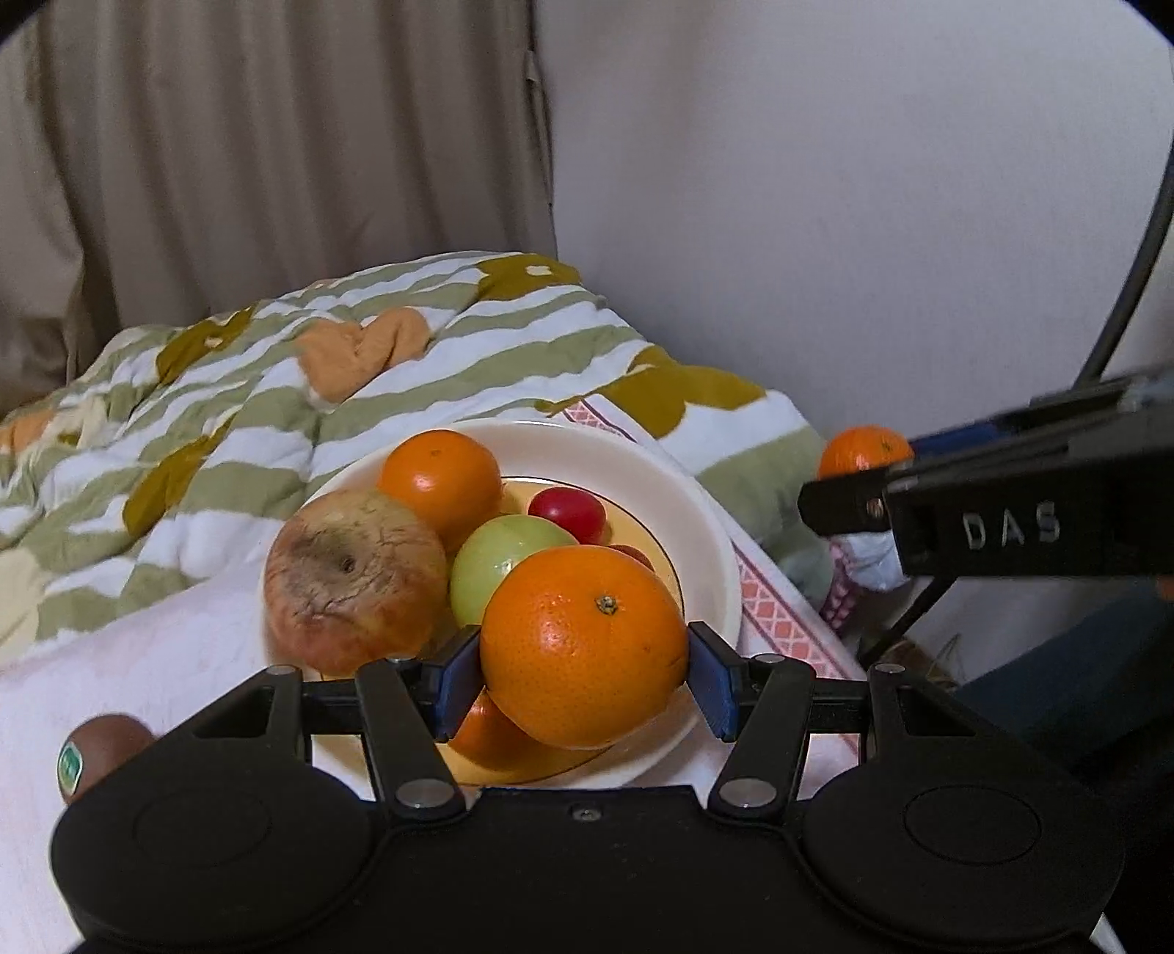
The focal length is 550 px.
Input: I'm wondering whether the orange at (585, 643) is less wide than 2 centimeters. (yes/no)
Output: no
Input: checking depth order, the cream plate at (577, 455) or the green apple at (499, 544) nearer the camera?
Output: green apple
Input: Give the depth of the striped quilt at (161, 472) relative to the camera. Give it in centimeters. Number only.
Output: 55.0
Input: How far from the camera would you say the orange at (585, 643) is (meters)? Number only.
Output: 0.123
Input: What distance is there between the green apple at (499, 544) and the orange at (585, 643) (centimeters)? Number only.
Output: 7.6
